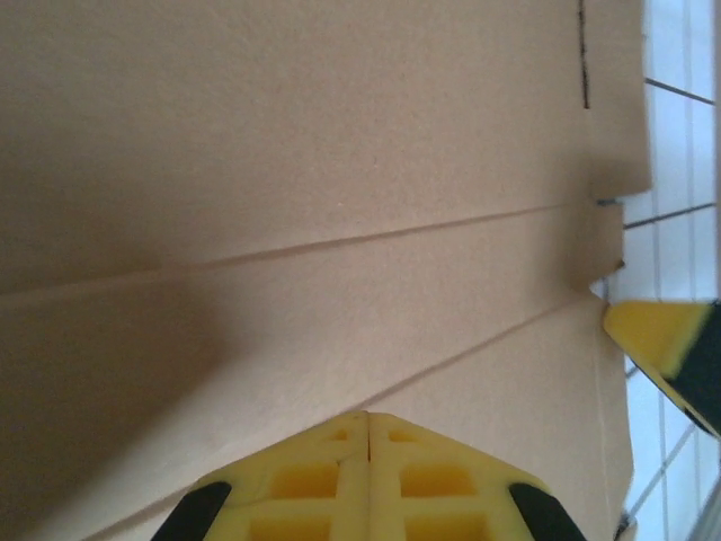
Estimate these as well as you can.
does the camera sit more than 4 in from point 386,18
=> yes
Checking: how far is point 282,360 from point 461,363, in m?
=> About 0.083 m.
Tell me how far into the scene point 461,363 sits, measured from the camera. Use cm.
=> I'd say 17.8 cm.
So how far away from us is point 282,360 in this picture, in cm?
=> 12.5 cm from the camera.
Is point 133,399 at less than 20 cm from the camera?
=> yes
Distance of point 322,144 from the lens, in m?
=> Depth: 0.133 m.
